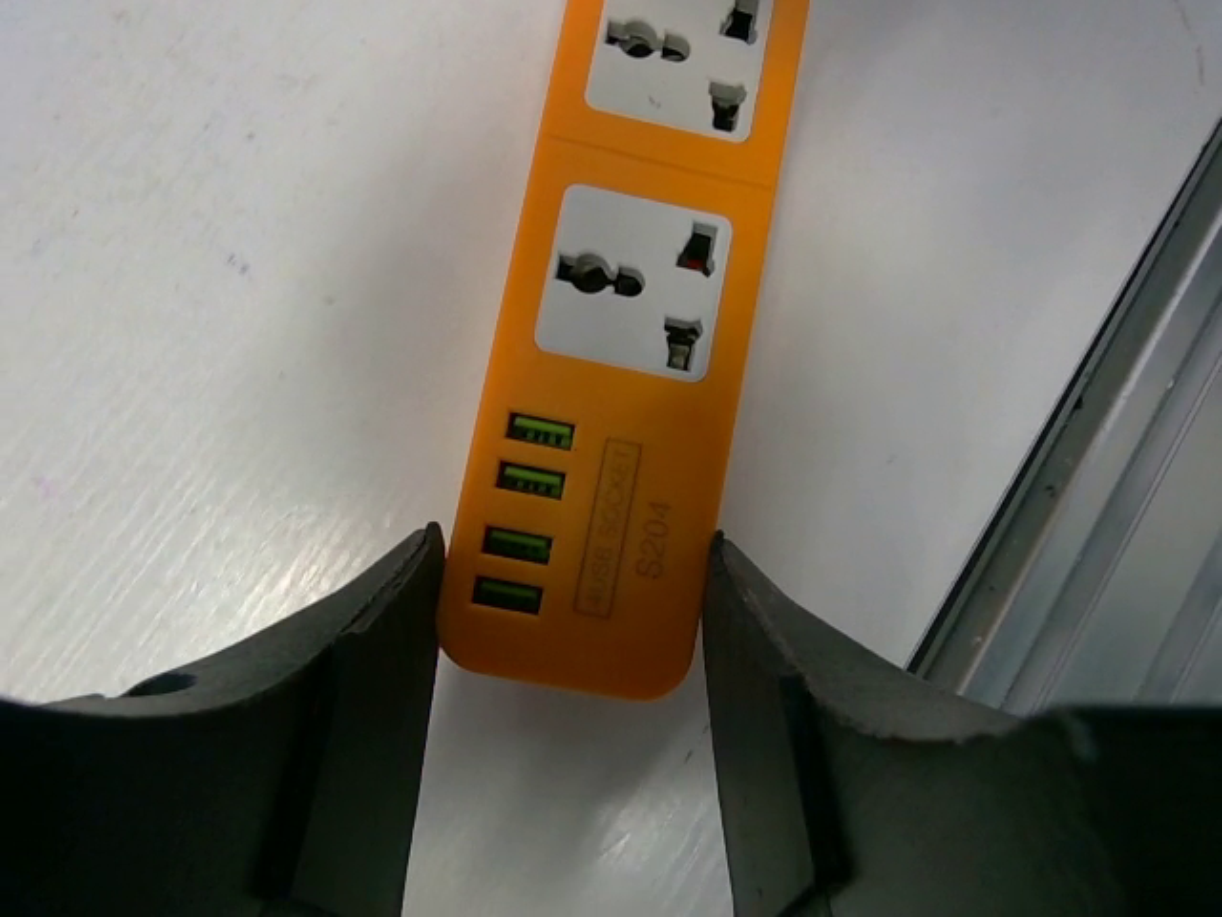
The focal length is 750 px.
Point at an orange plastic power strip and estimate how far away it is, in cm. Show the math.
Pixel: (600, 449)
Endpoints: (503, 310), (745, 355)
Size in the image = √((745 − 503)² + (355 − 310)²) = 246 px
Real size ≈ 4.8 cm
Depth = focal length × real size / size in the image = 750 × 4.8 / 246 = 14.6 cm
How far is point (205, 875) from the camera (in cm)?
6.3
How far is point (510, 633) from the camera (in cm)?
13.8
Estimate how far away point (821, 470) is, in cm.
17.9
